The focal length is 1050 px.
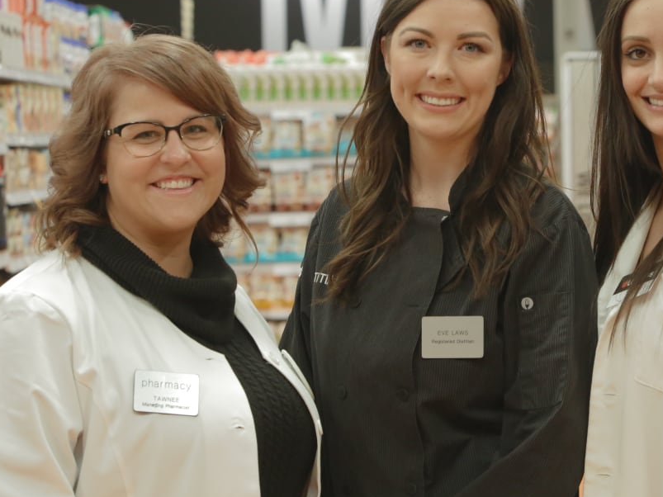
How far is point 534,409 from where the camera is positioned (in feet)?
6.44

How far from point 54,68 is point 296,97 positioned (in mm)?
1950

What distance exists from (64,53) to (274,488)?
15.7ft

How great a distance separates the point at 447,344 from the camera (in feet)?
6.65

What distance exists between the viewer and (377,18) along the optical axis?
2.22m

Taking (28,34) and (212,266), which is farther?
(28,34)

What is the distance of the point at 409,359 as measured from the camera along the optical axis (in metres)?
2.03

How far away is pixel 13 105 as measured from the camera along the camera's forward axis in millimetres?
5545

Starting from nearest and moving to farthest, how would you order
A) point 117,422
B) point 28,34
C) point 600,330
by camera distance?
point 117,422 < point 600,330 < point 28,34

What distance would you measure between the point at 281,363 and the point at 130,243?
40 centimetres

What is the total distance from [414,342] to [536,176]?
0.43m

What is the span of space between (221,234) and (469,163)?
21.7 inches

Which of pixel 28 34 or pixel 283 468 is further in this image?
pixel 28 34

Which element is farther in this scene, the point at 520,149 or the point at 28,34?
the point at 28,34

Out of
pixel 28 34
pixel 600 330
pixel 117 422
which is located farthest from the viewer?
pixel 28 34

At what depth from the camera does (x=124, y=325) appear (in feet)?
6.21

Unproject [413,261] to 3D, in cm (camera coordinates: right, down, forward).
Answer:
(17, 3, 214)

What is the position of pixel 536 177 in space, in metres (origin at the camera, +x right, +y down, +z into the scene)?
(0.42, -0.15, 2.14)

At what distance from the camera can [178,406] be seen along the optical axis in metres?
1.84

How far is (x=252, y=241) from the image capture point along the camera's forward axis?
224cm

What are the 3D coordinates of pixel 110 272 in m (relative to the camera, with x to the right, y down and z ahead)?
(-0.41, 0.04, 1.95)

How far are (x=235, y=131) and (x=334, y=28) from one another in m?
8.23

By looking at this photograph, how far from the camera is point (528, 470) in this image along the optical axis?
194 centimetres
